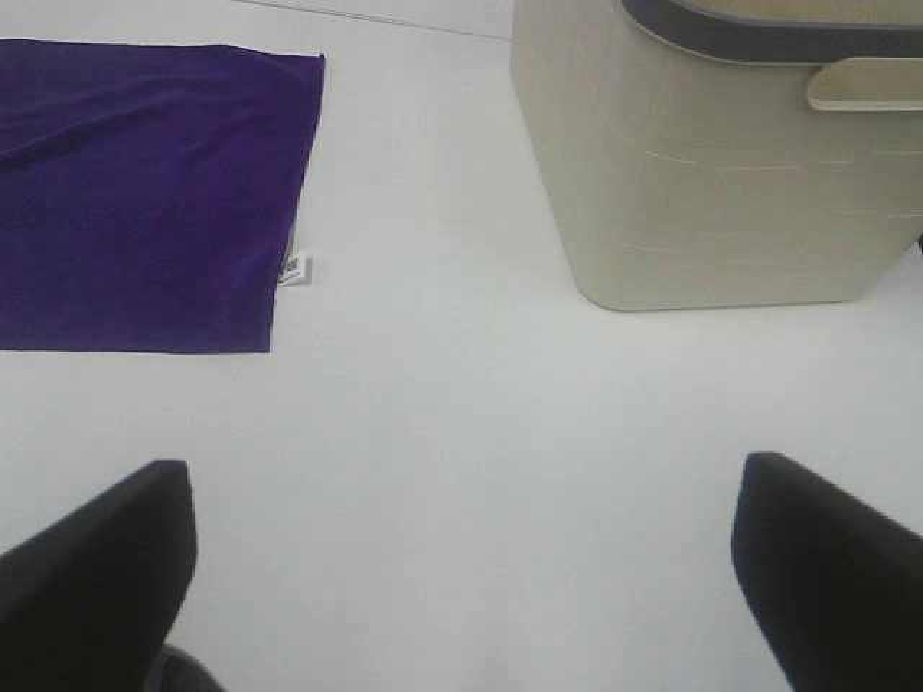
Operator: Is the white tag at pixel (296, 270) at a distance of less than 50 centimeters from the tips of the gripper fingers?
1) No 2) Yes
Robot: 2) Yes
